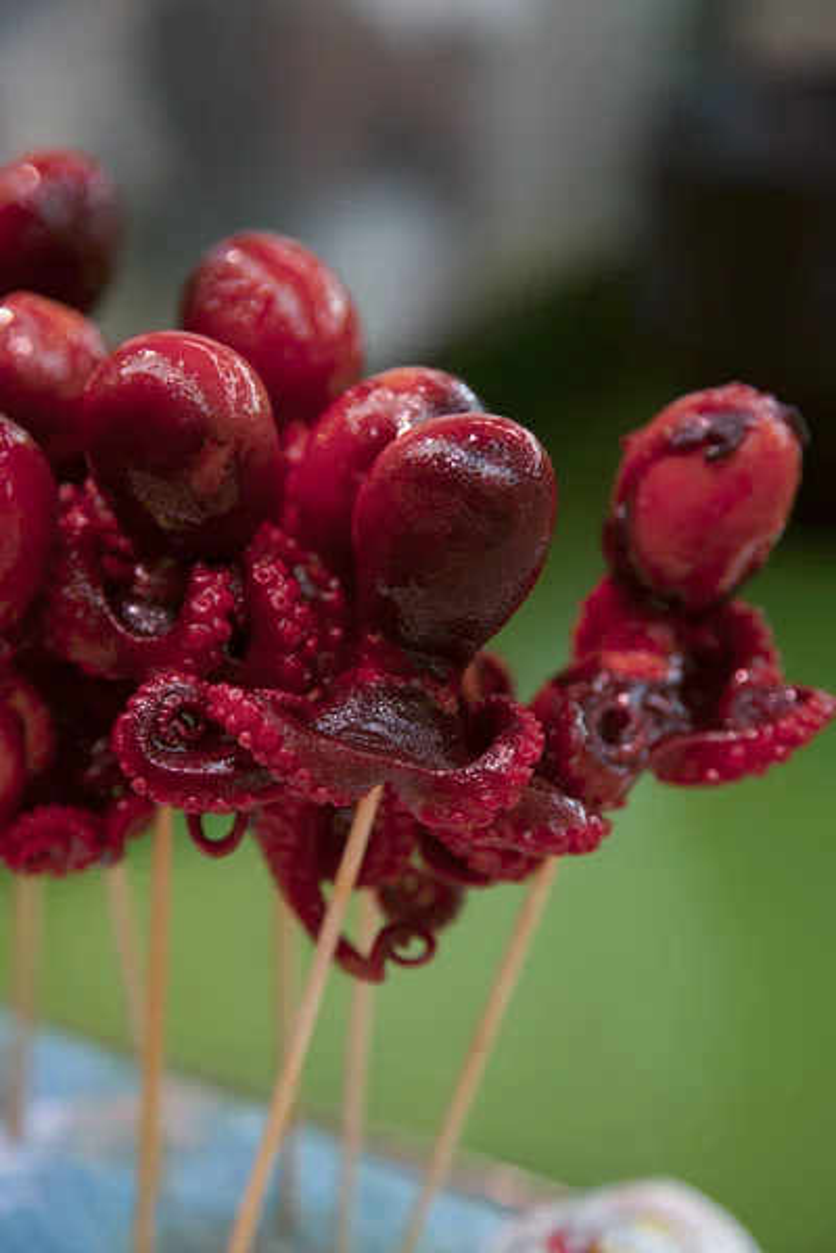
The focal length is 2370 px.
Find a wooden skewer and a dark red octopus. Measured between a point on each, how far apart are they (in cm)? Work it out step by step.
Wooden skewer: at (304, 1026), depth ≈ 33.1 cm
Dark red octopus: at (404, 658), depth ≈ 31.2 cm
Gap across the image ≈ 5.3 cm
Depth gap = 33.1 − 31.2 = 1.9 cm
Distance = √(gap across the image² + depth gap²) = √(5.3² + 1.9²) = 5.6 cm
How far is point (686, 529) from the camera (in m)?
0.333
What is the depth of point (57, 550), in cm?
32.6
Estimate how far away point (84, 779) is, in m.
0.337
